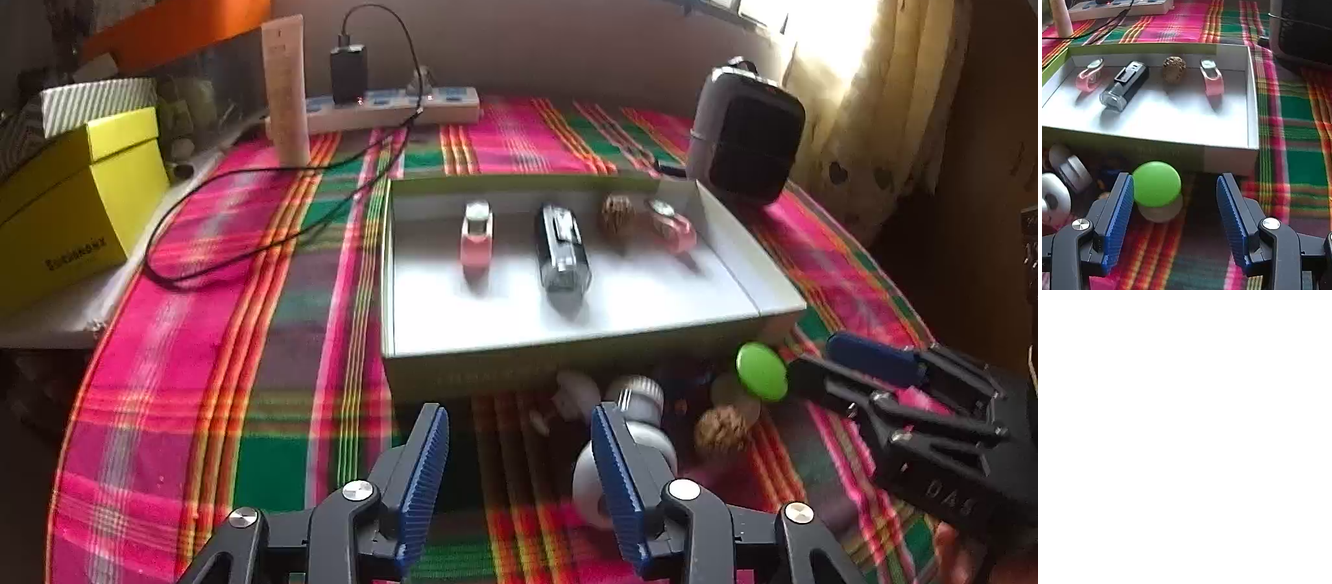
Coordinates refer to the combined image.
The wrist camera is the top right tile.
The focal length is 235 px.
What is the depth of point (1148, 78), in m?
0.275
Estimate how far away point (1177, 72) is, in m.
0.246
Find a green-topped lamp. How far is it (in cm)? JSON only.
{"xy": [1156, 185], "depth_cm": 14.5}
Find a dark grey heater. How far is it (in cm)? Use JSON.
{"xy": [1313, 17], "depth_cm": 21.9}
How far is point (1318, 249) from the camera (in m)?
0.063
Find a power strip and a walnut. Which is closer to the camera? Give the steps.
Power strip: at (1121, 5), depth ≈ 44.3 cm
Walnut: at (1174, 69), depth ≈ 24.5 cm
Comparison: 24.5 < 44.3
Answer: walnut
